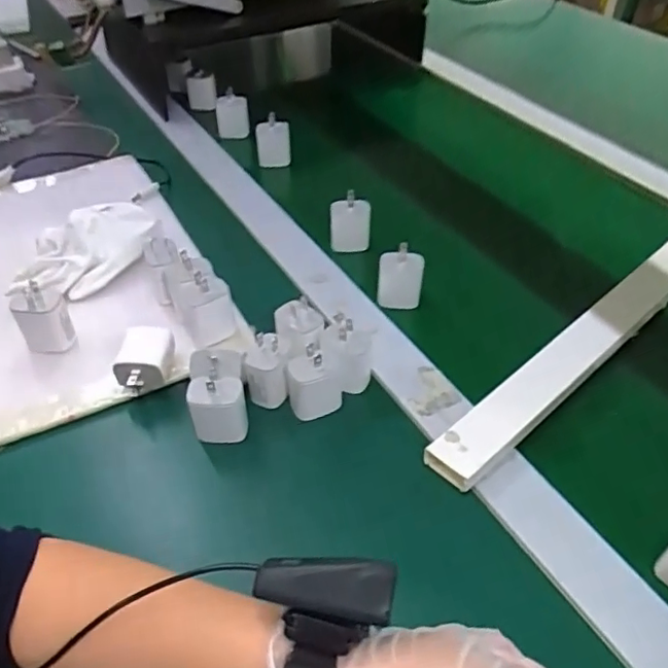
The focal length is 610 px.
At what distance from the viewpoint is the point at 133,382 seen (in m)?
0.48

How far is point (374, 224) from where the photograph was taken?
0.68 m

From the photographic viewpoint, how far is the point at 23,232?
0.70 meters

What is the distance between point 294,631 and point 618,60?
1.37 meters

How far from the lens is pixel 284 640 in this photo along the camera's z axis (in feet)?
0.99

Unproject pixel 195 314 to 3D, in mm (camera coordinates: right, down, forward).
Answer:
(-120, -16, 523)

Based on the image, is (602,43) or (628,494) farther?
(602,43)

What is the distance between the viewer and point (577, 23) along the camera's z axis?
1299 millimetres

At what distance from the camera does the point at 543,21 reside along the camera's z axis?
125.8 centimetres

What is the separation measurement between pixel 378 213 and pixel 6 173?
1.426 feet

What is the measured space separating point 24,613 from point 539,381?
39.3 cm

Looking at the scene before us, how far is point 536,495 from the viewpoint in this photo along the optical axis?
44.4 cm

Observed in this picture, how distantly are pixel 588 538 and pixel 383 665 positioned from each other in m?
0.21

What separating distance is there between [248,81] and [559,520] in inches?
37.58

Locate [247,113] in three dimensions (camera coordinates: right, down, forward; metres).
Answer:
(-0.123, -0.309, 0.887)

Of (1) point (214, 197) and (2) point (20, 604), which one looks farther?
(1) point (214, 197)

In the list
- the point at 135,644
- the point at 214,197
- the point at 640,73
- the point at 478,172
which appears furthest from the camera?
the point at 640,73

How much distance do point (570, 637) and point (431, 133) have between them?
72.6 cm

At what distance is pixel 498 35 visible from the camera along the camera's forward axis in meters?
1.20

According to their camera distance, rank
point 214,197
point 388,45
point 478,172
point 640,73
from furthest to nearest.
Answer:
point 640,73 → point 388,45 → point 478,172 → point 214,197

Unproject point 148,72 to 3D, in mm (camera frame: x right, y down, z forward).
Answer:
(-288, -403, 972)

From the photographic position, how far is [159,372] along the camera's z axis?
492 mm
